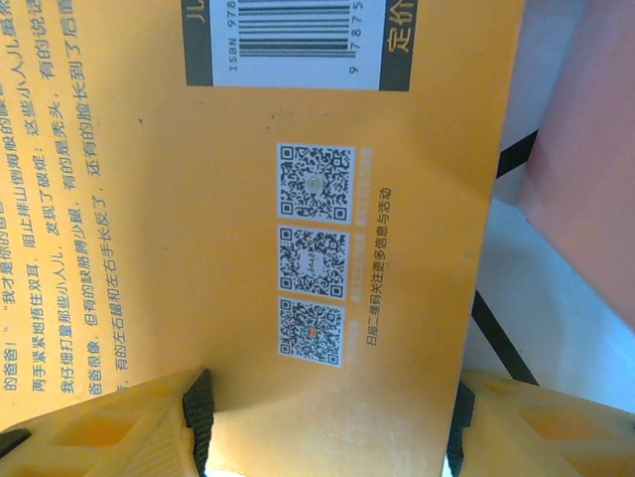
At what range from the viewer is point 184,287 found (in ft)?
0.26

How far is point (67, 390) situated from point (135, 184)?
6.1 centimetres

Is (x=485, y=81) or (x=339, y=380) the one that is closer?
(x=485, y=81)

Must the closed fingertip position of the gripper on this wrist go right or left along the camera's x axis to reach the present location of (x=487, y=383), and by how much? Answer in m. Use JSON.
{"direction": "right", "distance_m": 0.032}

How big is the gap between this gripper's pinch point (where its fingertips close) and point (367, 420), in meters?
0.02

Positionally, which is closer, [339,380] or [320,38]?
[320,38]

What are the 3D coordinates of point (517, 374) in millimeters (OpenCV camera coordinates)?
(42, 27, 81)

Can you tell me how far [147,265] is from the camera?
3.10 inches

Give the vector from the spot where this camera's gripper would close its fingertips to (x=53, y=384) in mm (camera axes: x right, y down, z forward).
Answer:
(-69, 1, 5)

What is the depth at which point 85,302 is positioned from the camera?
87 mm

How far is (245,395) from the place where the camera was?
84 mm

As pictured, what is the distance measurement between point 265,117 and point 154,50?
0.02m

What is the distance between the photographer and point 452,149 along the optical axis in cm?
5.6

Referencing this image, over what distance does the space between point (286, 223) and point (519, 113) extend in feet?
0.14

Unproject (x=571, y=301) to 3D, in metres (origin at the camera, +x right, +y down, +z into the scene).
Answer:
(0.048, 0.011, 0.073)

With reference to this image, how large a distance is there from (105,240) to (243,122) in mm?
40

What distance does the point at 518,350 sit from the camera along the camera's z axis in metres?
0.08

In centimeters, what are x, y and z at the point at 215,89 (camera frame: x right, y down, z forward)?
(-1.6, -2.4, 6.2)

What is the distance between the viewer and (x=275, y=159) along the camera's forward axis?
6.3 cm

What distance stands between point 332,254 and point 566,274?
0.04 metres

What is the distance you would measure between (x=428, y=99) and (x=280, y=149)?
0.92 inches

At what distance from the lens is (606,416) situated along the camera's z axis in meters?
0.06

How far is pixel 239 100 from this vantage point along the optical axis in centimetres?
6.1
